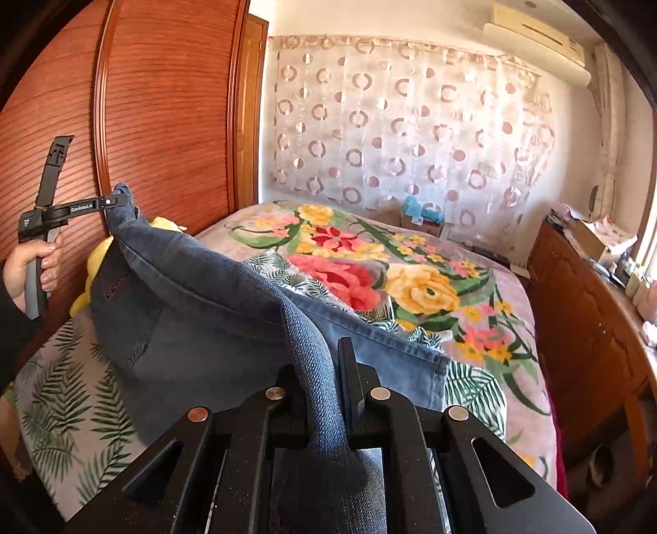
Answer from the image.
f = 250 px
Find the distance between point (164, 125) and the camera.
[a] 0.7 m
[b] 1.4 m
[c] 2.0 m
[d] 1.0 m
[a] 0.7 m
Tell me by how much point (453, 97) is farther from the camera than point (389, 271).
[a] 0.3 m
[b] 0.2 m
[a] 0.3 m
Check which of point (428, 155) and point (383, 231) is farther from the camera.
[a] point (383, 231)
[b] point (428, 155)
[b] point (428, 155)
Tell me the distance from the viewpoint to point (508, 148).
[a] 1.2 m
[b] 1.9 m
[a] 1.2 m
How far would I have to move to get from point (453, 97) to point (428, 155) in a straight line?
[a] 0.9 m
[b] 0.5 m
[b] 0.5 m
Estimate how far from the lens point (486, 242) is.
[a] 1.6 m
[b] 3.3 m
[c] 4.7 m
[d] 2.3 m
[a] 1.6 m
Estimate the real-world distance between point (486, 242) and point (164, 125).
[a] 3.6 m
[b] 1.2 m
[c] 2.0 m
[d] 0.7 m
[c] 2.0 m
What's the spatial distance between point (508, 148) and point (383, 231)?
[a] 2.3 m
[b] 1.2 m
[b] 1.2 m
